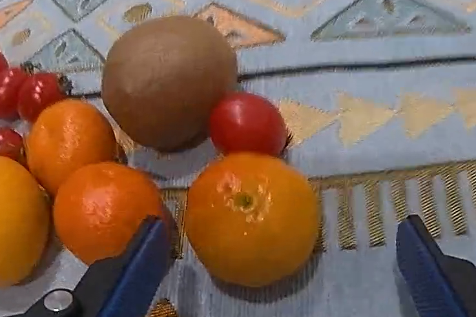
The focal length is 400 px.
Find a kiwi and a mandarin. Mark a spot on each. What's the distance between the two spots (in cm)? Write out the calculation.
Kiwi: at (168, 82), depth ≈ 13.9 cm
Mandarin: at (252, 217), depth ≈ 11.4 cm
Gap across the image ≈ 5.3 cm
Depth gap = 13.9 - 11.4 = 2.5 cm
Distance = √(gap across the image² + depth gap²) = √(5.3² + 2.5²) = 5.9 cm
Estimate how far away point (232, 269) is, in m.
0.115
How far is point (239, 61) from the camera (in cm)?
19.7
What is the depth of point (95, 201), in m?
0.119
